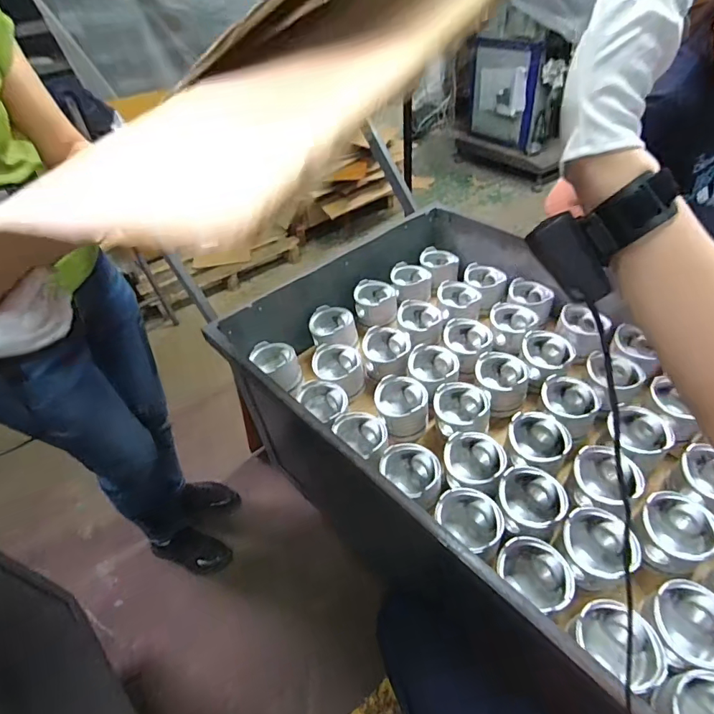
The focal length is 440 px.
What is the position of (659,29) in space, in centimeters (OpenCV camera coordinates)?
(19.1, -20.4, 28.5)

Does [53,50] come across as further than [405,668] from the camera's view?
Yes

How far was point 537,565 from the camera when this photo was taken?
2.087 feet

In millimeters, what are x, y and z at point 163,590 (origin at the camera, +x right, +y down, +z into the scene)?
(-527, 645, 1201)

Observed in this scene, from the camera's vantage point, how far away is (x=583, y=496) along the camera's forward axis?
0.699m

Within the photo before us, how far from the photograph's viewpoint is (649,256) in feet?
1.021

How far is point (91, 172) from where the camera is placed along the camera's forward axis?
27.9 cm

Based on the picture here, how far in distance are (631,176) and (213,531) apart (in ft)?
4.558

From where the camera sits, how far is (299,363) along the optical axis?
102.7 cm

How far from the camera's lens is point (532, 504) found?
72.1 centimetres

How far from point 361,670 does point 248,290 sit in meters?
1.759

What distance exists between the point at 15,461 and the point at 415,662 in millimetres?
1493

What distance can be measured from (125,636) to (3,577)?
44.0 cm

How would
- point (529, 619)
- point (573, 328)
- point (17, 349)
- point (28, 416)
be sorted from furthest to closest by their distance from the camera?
point (573, 328)
point (28, 416)
point (17, 349)
point (529, 619)

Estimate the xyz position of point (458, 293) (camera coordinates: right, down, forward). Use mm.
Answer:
(259, -157, 1117)

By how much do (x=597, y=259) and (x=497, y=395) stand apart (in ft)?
2.050

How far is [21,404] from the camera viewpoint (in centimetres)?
78.0

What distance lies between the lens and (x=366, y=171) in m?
2.219

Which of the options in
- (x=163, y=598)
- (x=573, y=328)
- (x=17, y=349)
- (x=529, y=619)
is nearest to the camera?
(x=529, y=619)

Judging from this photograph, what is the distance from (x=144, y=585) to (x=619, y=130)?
1427 mm

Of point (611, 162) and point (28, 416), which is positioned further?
point (28, 416)

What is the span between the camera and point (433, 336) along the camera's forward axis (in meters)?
1.087

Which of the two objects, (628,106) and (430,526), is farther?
(430,526)
